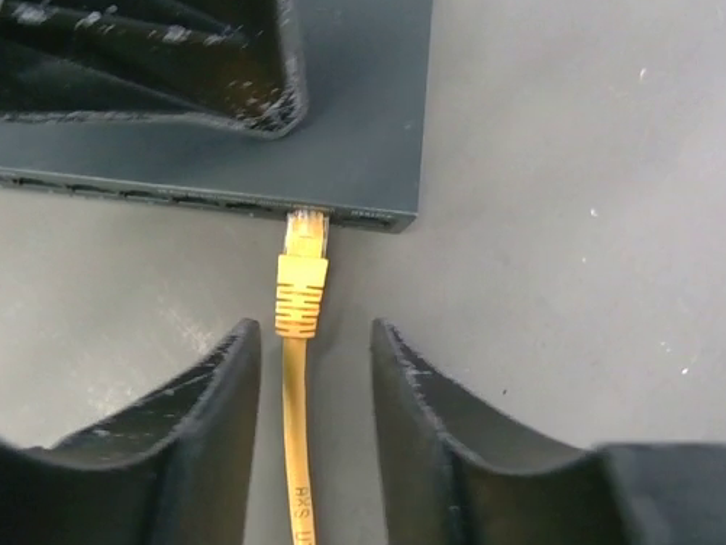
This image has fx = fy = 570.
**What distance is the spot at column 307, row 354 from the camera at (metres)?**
0.164 m

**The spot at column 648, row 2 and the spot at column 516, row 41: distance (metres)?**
0.052 m

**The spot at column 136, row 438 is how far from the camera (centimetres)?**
7.4 cm

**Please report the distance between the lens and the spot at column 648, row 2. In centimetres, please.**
19.9 cm

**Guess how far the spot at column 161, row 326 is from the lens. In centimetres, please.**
16.0 cm

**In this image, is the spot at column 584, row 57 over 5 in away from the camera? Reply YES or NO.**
YES

